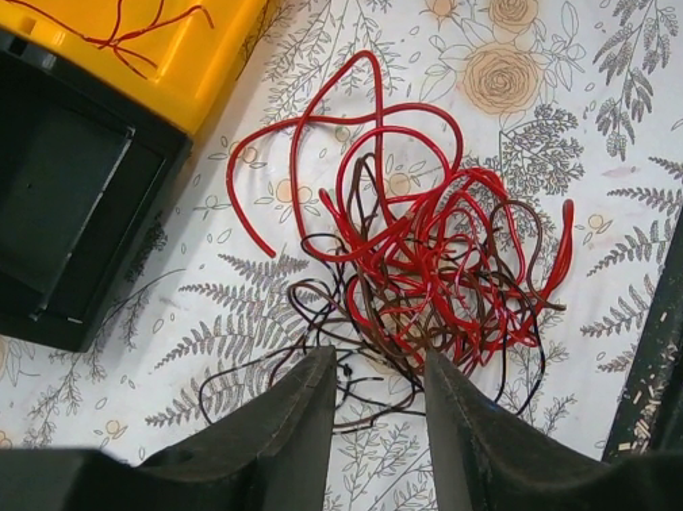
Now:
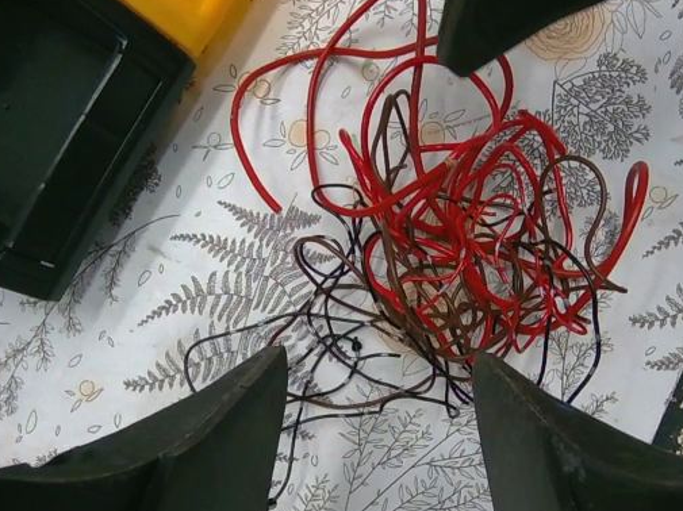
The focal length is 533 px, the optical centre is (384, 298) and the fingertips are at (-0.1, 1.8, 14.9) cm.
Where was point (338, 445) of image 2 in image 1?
[338, 460]
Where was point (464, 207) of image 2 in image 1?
[429, 246]
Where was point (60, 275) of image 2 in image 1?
[86, 329]
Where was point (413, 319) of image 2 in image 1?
[391, 344]
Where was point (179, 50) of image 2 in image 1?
[178, 132]
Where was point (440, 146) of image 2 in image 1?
[405, 197]
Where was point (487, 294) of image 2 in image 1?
[453, 318]
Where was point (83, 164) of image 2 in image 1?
[103, 233]
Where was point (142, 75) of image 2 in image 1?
[148, 153]
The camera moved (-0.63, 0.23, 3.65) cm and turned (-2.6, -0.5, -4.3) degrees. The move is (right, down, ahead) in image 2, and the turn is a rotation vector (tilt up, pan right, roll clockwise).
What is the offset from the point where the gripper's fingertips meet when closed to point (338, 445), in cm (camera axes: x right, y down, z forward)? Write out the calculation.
Same point in image 1: (338, 460)
Lens distortion: small
Without the rotation = (338, 460) rotated by (2.6, 0.5, 4.3) degrees = (332, 430)
Shift in y = 430 - 445 = -15 px
Pixels from centre = 430 - 298 = 132 px
Depth = (focal length × move down - pixels from centre × move ahead) / shift = (533 × 0.23 - 132 × 3.65) / (-15) = (122.59 - 481.8) / (-15) = -359.21 / (-15) = 23.9 cm
Right of the camera = (x - centre x) × depth / focal length = (338 - 384) × 23.9 / 533 = -2.1 cm
Down from the camera = (y - centre y) × depth / focal length = (445 - 298) × 23.9 / 533 = 6.6 cm
From the fingertips = (right, down, depth) - fingertips = (-2.1, 6.6, 23.9) - (-0.1, 1.8, 14.9) = (-2.0, 4.8, 9.0) cm
Between the fingers? no
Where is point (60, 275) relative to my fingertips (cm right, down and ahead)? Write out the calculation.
Same point in image 1: (86, 329)
Lens distortion: small
Without the rotation = (86, 329) rotated by (2.6, 0.5, 4.3) degrees = (92, 283)
Shift in x = 92 - 60 = 32 px
Pixels from centre = 92 - 384 = -292 px
Depth = (focal length × move right - pixels from centre × move ahead) / shift = (533 × (-0.63) - (-292) × 3.65) / 32 = (-335.79 - (-1065.8)) / 32 = 730.01 / 32 = 22.8 cm
Right of the camera ≈ -14.0 cm
Down from the camera ≈ -1.0 cm
From the fingertips = (right, down, depth) - fingertips = (-14.0, -1.0, 22.8) - (-0.1, 1.8, 14.9) = (-13.9, -2.8, 7.9) cm
Between the fingers? no
